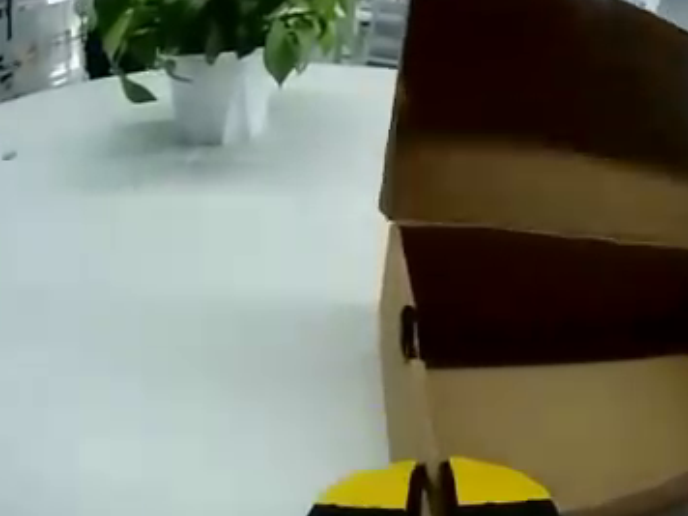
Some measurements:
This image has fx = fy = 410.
foreground pick, the white table seen at (91, 343) vs the point at (530, 505): the point at (530, 505)
distance the leafy plant seen at (217, 4) to the brown cardboard shoe box seen at (613, 381): 20.1 inches
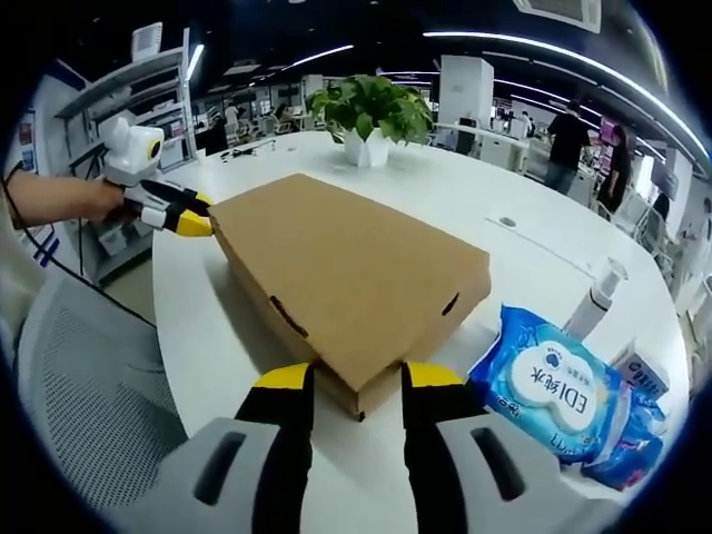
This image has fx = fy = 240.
foreground pick, the point at (534, 177) vs the point at (375, 454): the point at (375, 454)
distance the box seen at (356, 278) to the table seen at (467, 206): 16.8 inches
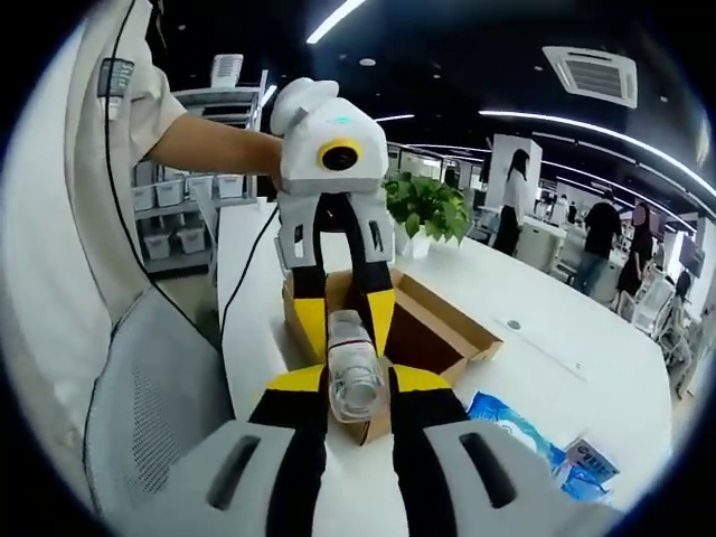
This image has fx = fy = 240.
foreground pick, the bottle seen at (356, 369) vs the pack seen at (509, 420): the bottle
distance the brown shoe box seen at (448, 319) to the pack seen at (509, 420): 10.4 inches
